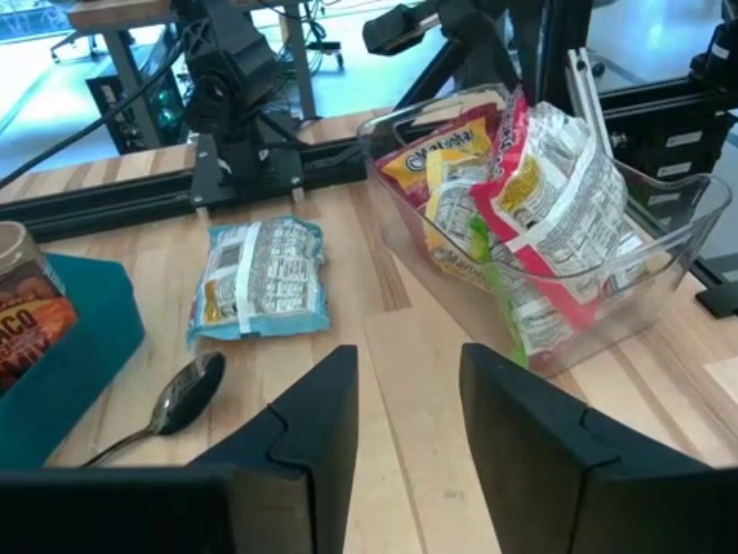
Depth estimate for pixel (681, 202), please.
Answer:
34.2 cm
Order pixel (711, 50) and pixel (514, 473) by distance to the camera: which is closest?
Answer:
pixel (514, 473)
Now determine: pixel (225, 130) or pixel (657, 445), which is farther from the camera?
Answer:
pixel (225, 130)
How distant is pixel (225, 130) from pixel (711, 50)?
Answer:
59.4 cm
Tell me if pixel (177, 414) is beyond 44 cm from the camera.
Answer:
no
